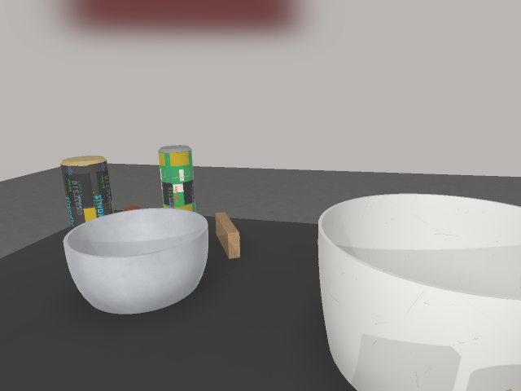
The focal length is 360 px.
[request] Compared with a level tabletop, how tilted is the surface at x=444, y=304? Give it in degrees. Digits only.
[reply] 89
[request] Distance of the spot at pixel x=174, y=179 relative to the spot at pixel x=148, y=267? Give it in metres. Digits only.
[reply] 0.248
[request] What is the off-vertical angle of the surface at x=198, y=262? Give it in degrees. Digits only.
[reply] 7
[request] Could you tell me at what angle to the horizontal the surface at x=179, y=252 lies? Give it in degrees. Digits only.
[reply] 90
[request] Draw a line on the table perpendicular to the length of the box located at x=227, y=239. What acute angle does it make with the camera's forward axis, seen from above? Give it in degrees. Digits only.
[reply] 73
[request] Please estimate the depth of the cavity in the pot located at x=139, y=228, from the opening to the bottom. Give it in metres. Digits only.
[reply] 0.066
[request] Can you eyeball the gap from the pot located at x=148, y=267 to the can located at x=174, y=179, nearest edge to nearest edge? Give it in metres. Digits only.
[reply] 0.096
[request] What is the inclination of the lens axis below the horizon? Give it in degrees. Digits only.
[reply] 16
